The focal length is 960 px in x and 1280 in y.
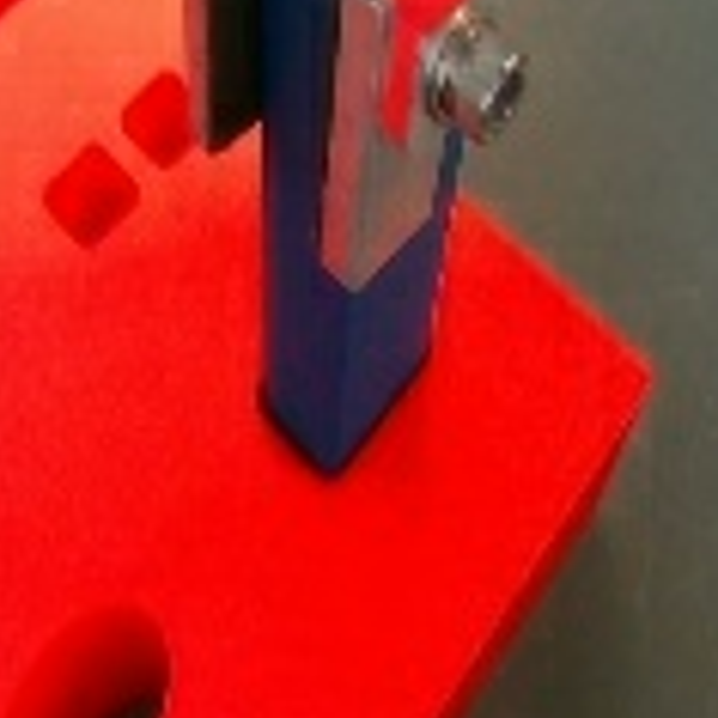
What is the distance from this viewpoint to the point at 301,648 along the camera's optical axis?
183 millimetres

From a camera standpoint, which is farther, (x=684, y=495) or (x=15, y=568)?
(x=684, y=495)

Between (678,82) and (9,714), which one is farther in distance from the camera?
(678,82)

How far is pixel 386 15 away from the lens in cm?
11.0

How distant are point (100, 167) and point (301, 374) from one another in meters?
0.079

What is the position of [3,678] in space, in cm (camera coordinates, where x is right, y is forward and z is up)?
(-6.9, 17.8, -4.7)

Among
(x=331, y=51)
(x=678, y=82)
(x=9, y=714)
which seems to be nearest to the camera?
(x=331, y=51)

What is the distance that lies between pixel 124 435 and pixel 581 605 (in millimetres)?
117

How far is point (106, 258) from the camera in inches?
8.51

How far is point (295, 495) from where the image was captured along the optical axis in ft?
0.642

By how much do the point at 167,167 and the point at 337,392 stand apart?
75 millimetres

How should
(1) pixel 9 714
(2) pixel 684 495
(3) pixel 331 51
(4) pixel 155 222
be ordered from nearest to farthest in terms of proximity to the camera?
(3) pixel 331 51, (1) pixel 9 714, (4) pixel 155 222, (2) pixel 684 495

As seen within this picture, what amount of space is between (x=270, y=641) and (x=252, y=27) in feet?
0.294

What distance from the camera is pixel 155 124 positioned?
0.240 meters

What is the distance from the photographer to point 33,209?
8.70 inches

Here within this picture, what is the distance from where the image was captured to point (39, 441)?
0.198 m

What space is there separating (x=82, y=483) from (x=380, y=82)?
0.357 feet

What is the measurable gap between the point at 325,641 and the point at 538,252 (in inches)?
5.13

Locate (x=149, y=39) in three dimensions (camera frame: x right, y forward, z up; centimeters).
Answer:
(-5.5, 24.3, 6.3)

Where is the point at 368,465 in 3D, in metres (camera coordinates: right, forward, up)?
(0.001, 0.199, -0.016)

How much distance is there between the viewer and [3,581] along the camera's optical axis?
0.609ft

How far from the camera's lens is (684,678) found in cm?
23.5

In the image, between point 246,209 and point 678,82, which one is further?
point 678,82
